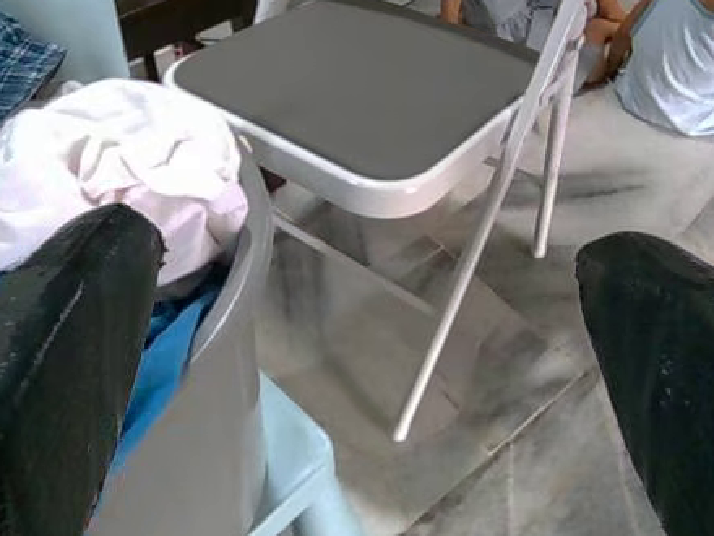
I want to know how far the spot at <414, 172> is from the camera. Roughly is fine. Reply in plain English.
The depth is 64 centimetres.
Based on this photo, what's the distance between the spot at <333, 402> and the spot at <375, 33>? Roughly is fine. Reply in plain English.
Just about 51 centimetres.
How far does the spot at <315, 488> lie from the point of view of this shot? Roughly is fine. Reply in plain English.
That's 61 centimetres.
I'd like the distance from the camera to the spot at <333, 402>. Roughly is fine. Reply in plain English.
Depth: 95 centimetres.
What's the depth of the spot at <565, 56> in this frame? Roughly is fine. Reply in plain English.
I'd say 73 centimetres.
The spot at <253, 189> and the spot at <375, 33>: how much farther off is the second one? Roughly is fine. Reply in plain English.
52 centimetres.
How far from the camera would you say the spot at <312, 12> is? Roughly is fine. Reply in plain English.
90 centimetres or so.
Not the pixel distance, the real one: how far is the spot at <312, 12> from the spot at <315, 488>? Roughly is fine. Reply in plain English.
roughly 63 centimetres
